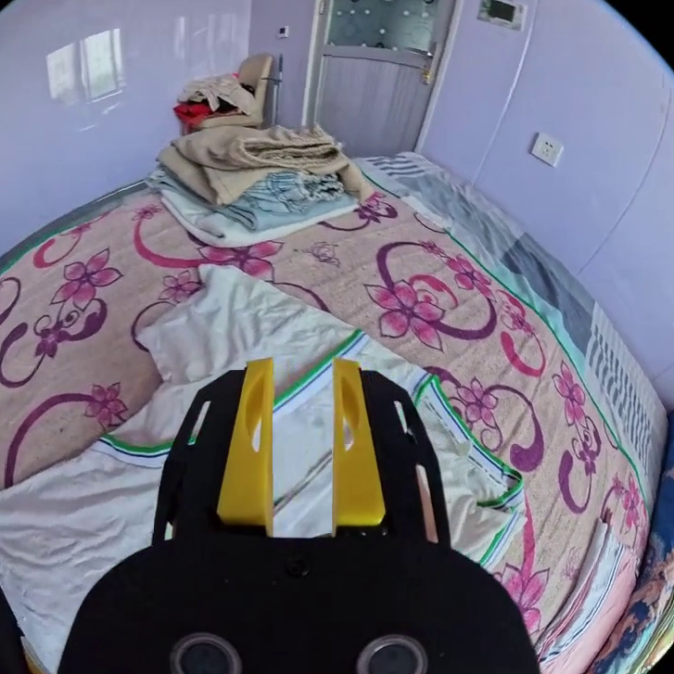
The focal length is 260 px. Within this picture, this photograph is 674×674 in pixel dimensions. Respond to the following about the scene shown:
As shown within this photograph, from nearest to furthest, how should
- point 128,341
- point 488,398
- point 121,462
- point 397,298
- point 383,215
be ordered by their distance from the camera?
point 121,462
point 128,341
point 488,398
point 397,298
point 383,215

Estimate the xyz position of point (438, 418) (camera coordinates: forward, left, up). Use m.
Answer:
(0.300, -0.126, -0.096)

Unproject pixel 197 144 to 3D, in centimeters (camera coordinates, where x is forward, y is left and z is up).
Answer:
(36.6, 24.0, 36.6)

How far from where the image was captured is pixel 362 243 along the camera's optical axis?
1.588 feet

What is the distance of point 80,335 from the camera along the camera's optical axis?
0.821 ft

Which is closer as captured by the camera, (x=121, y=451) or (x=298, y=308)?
(x=121, y=451)

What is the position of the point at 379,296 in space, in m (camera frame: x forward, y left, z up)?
(0.409, -0.068, 0.064)

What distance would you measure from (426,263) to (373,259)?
0.118m

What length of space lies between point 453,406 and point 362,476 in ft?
0.982

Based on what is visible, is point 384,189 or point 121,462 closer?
point 121,462

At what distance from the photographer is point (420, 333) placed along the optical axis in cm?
38.1

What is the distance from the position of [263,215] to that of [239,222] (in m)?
0.044

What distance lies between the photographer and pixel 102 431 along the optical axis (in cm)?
20.0

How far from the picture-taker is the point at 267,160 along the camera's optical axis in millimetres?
314

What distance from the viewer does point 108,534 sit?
0.144m

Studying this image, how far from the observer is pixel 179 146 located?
0.402 m

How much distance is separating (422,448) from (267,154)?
410mm

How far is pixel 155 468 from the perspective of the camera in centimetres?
19.8

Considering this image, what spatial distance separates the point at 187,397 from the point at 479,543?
0.368 meters

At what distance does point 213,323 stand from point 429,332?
0.309 m

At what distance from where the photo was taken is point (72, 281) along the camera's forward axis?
291 mm

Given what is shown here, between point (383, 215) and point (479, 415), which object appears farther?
point (383, 215)

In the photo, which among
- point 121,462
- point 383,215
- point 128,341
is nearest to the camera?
point 121,462
